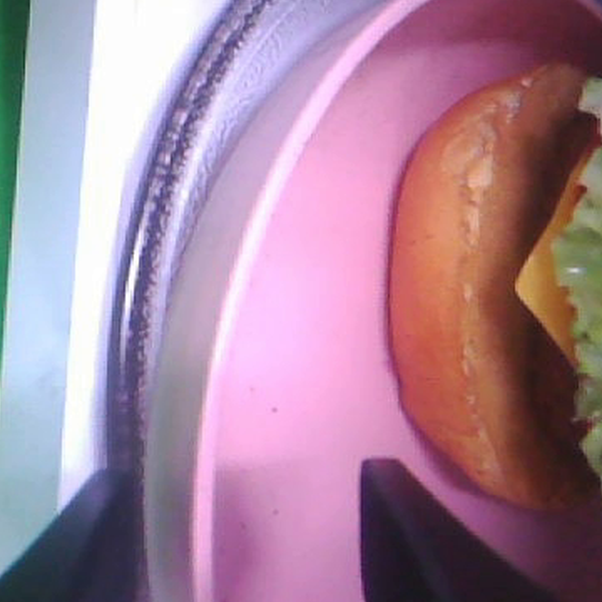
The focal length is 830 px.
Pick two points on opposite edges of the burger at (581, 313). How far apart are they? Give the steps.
Physical size ≈ 10.4 cm
Opposite edges: (581, 71), (581, 500)
Apparent size = 500 - 71 = 429 px
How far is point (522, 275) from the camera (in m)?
0.165
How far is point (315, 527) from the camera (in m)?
0.186
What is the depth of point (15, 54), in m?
0.181
